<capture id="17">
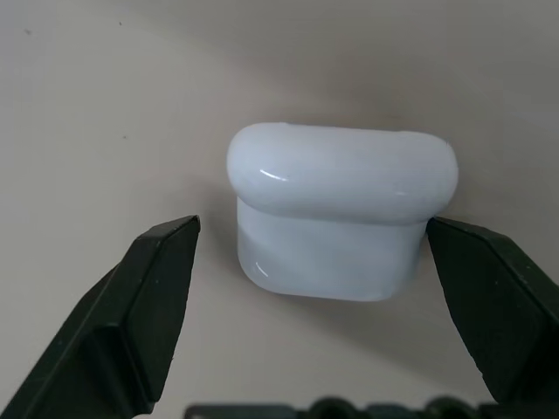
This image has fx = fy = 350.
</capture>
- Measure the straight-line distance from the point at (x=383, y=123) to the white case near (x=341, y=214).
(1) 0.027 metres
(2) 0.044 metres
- 1
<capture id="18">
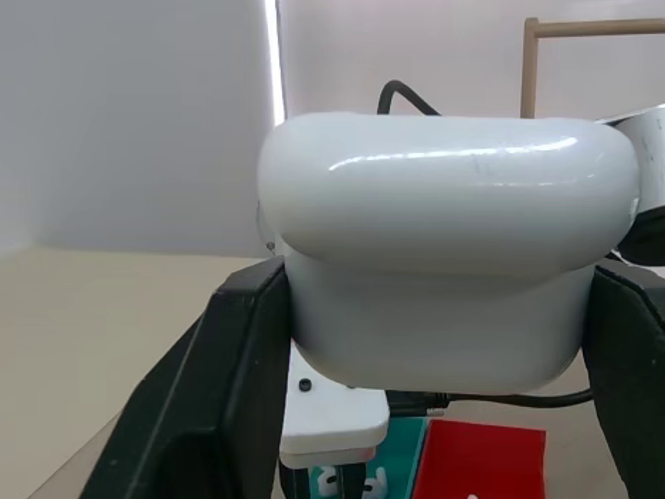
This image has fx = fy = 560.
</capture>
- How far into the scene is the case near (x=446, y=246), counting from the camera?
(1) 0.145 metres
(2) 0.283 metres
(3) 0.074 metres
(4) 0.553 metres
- 3
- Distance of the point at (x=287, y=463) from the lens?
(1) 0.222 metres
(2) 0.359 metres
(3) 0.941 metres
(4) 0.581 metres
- 1
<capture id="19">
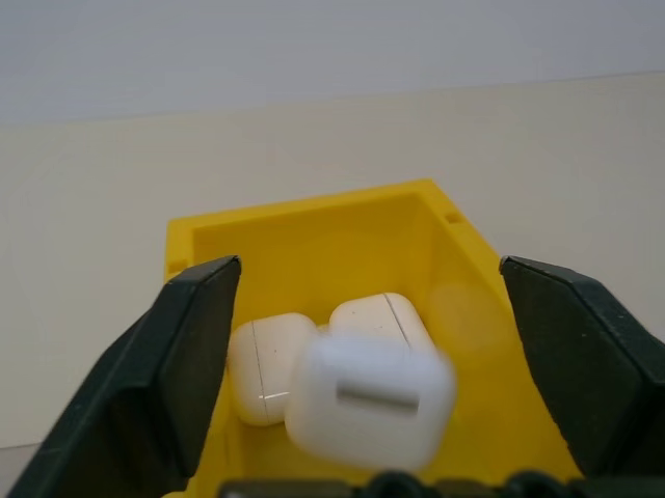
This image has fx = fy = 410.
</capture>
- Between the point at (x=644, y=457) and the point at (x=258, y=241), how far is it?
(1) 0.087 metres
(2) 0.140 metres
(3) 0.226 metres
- 2
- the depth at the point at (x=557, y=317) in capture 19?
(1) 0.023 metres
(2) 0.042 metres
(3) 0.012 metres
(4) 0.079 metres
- 4
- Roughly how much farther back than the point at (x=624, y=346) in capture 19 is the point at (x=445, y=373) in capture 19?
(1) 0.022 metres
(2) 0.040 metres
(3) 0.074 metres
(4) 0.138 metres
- 3
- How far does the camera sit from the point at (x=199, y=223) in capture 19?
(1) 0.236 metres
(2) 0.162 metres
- 2
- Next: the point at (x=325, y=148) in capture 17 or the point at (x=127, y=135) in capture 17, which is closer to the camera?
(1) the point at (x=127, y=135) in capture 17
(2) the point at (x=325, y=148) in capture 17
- 2
